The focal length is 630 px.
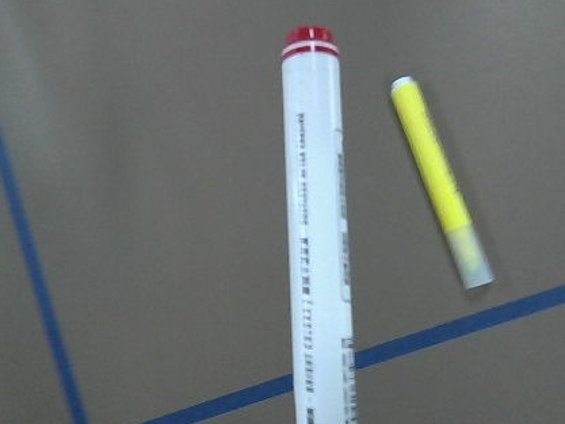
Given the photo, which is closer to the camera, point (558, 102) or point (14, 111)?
point (558, 102)

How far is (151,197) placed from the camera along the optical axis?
40.3cm

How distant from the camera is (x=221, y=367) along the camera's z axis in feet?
1.249

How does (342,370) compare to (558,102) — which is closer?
(342,370)

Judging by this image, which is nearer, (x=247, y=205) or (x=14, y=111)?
(x=247, y=205)

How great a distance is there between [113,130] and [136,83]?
0.035 meters

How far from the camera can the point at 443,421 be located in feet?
1.170

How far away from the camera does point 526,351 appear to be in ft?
1.168

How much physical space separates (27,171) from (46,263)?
0.064 metres

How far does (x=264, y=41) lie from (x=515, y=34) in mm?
155

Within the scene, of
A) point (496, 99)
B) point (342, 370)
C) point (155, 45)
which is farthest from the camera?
point (155, 45)

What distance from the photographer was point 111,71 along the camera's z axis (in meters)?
0.420

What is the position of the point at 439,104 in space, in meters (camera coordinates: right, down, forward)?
(0.096, -0.065, 0.383)

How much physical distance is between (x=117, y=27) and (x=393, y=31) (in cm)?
18.4

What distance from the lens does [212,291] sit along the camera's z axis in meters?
0.388

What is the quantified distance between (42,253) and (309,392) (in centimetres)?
30.9

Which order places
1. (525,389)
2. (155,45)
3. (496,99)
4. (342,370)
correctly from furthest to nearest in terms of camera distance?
(155,45), (496,99), (525,389), (342,370)

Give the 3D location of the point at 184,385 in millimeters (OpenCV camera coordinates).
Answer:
(-59, 106, 383)

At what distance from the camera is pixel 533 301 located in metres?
0.358

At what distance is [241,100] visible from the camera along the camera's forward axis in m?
0.403

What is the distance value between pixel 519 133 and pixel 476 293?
0.323 ft

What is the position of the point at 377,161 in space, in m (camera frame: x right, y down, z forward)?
(0.058, -0.031, 0.383)

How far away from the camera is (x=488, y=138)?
0.376m
